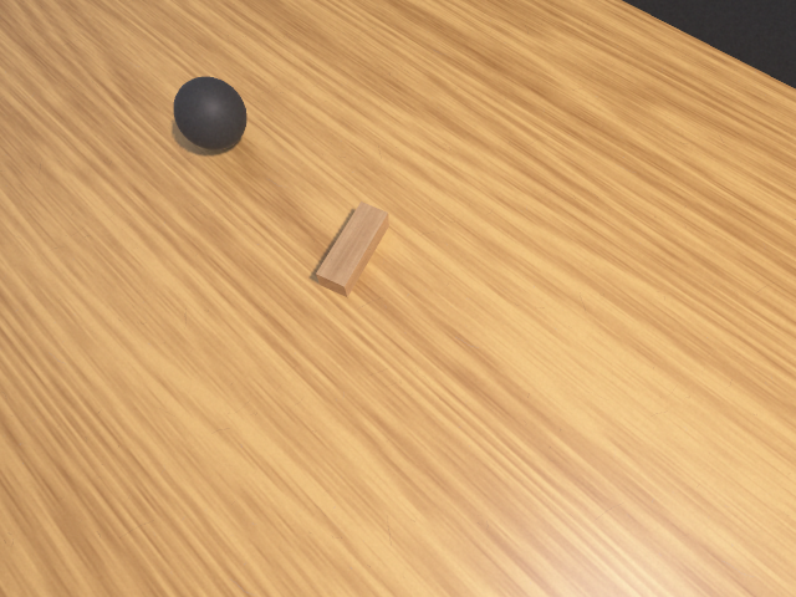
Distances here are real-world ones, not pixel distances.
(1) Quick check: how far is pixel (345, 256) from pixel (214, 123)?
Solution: 0.15 m.
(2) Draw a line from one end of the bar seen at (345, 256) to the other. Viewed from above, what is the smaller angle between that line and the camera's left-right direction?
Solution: 64°.
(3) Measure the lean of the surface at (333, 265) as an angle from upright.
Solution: 90°.
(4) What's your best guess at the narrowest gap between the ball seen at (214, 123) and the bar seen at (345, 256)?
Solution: 0.12 m.
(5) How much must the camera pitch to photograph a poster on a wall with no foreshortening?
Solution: 66°.
